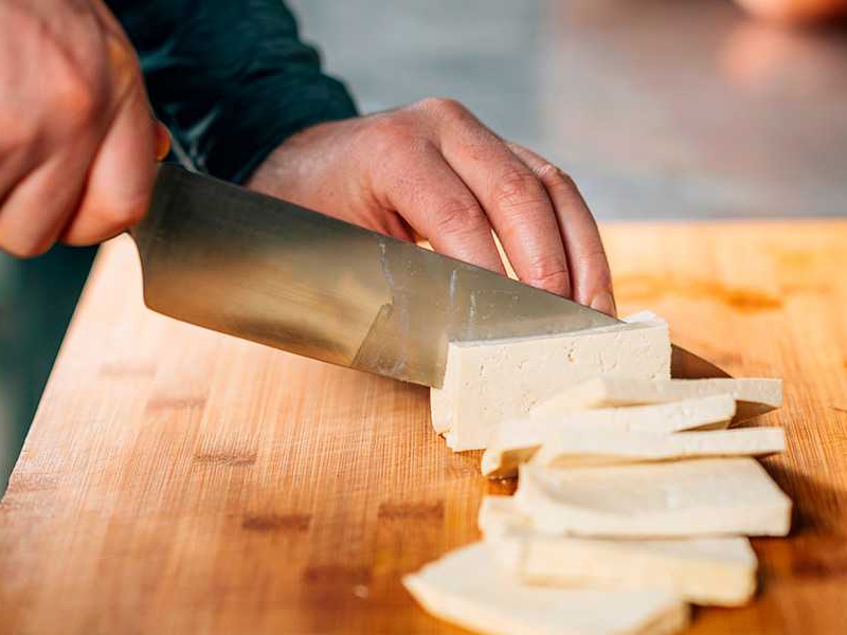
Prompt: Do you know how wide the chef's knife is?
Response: ~0.042 m

